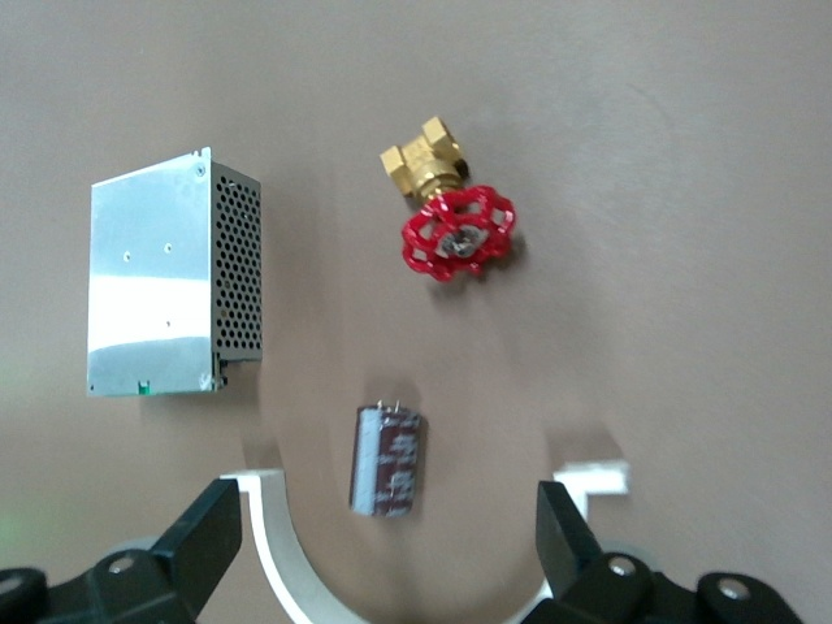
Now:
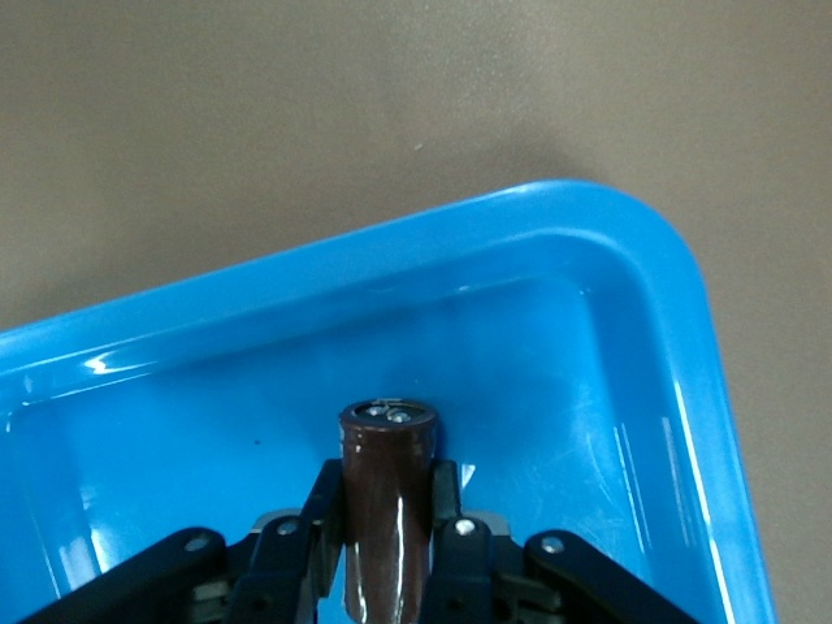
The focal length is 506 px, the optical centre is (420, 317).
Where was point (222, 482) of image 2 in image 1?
out of view
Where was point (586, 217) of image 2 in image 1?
out of view
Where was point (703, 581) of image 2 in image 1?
out of view
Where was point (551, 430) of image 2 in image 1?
out of view
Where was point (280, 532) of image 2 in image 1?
on the gripper
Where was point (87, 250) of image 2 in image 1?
out of view
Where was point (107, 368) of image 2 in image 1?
out of view
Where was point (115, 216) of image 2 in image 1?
out of view
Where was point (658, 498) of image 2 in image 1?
out of view
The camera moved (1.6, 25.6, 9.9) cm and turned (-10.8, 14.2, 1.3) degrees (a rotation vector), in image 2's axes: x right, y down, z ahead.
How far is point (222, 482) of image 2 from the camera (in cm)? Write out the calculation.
Same point in image 1: out of view, so can't triangulate
Estimated depth ≈ 17.5 cm
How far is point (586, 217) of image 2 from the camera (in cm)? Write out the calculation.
Same point in image 1: out of view, so can't triangulate
Estimated depth ≈ 11.9 cm
